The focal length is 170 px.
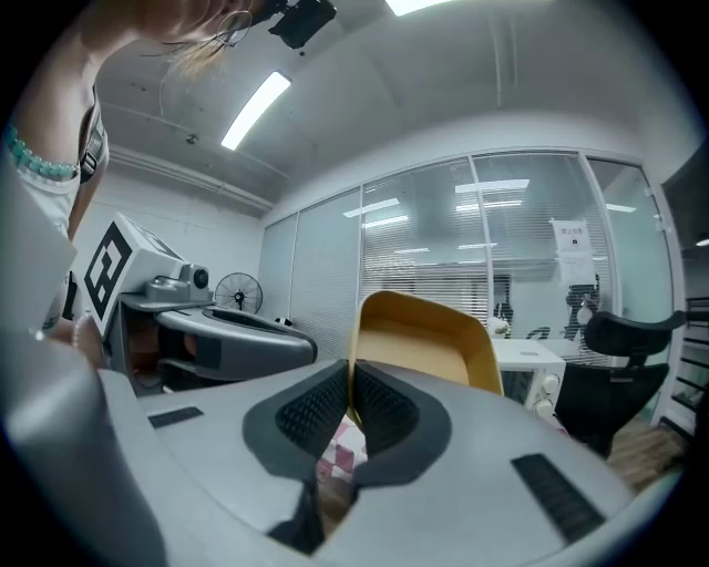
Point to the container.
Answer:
(427, 344)

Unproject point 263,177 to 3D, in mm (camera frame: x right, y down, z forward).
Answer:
(-1747, -1977, 2661)

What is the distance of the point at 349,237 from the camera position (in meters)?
1.690

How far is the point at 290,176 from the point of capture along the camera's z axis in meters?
2.594

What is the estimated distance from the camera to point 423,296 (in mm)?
1233

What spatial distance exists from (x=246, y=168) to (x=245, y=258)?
5.552 feet

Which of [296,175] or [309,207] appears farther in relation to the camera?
[296,175]

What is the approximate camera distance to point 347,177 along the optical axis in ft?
5.952

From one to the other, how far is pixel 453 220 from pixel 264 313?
111.79 inches

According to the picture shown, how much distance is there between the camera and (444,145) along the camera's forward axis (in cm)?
118.2

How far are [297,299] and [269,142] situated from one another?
252.0 cm

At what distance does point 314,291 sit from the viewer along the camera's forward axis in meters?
1.890

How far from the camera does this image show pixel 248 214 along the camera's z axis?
276.7 cm

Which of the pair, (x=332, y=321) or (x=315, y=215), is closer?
(x=332, y=321)

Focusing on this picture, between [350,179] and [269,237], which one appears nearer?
[350,179]

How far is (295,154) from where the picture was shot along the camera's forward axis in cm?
231.5

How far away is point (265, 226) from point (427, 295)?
3.013 metres

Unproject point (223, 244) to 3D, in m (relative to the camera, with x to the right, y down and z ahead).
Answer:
(-2.262, -0.636, 2.412)
